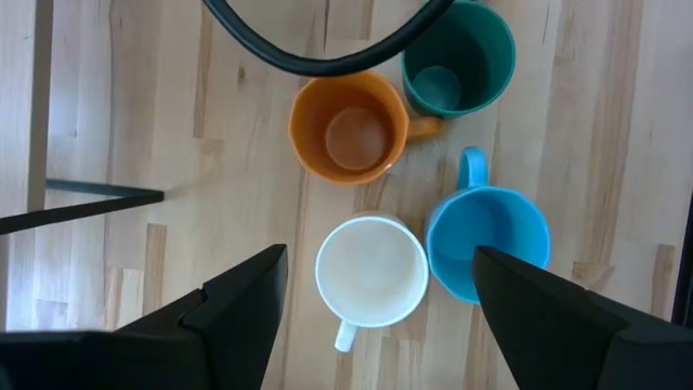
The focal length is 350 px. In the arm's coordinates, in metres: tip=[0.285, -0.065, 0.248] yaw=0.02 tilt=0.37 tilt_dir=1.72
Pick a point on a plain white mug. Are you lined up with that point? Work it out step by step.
Plain white mug: at (371, 270)
Where the gripper would land: (374, 226)
Offset right in the picture ≈ -0.001 m
Offset up in the picture ≈ -0.044 m
Picture right, in the arm's axes = (cos(yaw), sin(yaw)) = (cos(0.02), sin(0.02)) = (1.000, 0.020)
Picture up, in the arm's axes = (-sin(yaw), cos(yaw)) = (-0.020, 1.000)
Move = offset right * picture right + offset up * picture up = -0.001 * (1.000, 0.020) + (-0.044) * (-0.020, 1.000) = (0.000, -0.044) m
Target = tip + move = (0.285, -0.065) + (0.000, -0.044) = (0.285, -0.109) m
Length of the move = sqrt(0.000^2 + (-0.044)^2) = 0.044 m
Lined up (within 0.02 m)? 0.044 >= 0.02, so no
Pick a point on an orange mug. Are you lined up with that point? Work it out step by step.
Orange mug: at (347, 129)
Where the gripper would land: (374, 226)
Offset right in the picture ≈ -0.025 m
Offset up in the picture ≈ 0.092 m
Picture right, in the arm's axes = (cos(yaw), sin(yaw)) = (cos(0.02), sin(0.02)) = (1.000, 0.020)
Picture up, in the arm's axes = (-sin(yaw), cos(yaw)) = (-0.020, 1.000)
Move = offset right * picture right + offset up * picture up = -0.025 * (1.000, 0.020) + 0.092 * (-0.020, 1.000) = (-0.027, 0.091) m
Target = tip + move = (0.285, -0.065) + (-0.027, 0.091) = (0.258, 0.026) m
Length of the move = sqrt((-0.027)^2 + 0.091^2) = 0.095 m
Lined up (within 0.02 m)? 0.095 >= 0.02, so no
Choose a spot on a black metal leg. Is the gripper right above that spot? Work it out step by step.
Black metal leg: at (88, 209)
Where the gripper would land: (374, 226)
Offset right in the picture ≈ -0.225 m
Offset up in the picture ≈ 0.013 m
Picture right, in the arm's axes = (cos(yaw), sin(yaw)) = (cos(0.02), sin(0.02)) = (1.000, 0.020)
Picture up, in the arm's axes = (-sin(yaw), cos(yaw)) = (-0.020, 1.000)
Move = offset right * picture right + offset up * picture up = -0.225 * (1.000, 0.020) + 0.013 * (-0.020, 1.000) = (-0.225, 0.008) m
Target = tip + move = (0.285, -0.065) + (-0.225, 0.008) = (0.060, -0.057) m
Length of the move = sqrt((-0.225)^2 + 0.008^2) = 0.225 m
Lined up (within 0.02 m)? 0.225 >= 0.02, so no
